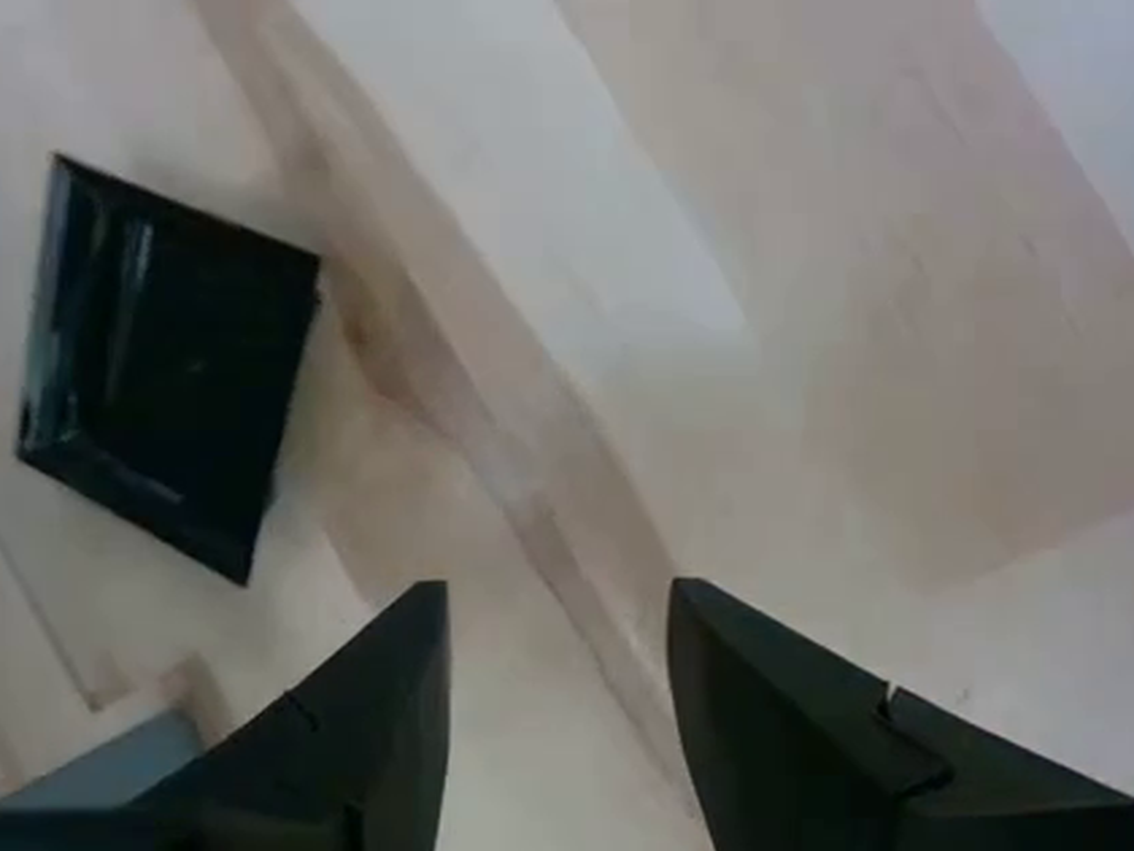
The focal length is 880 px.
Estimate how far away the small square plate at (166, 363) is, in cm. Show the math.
Physical span ≈ 6.4 cm
Edges: (115, 515), (191, 208)
Apparent span = sqrt((191 - 115)^2 + (515 - 208)^2) = 316 px
Depth = focal length * physical span / apparent span = 880 * 6.4 / 316 = 17.8 cm
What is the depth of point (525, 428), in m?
0.151
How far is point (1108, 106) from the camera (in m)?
0.110
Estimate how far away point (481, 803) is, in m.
0.167
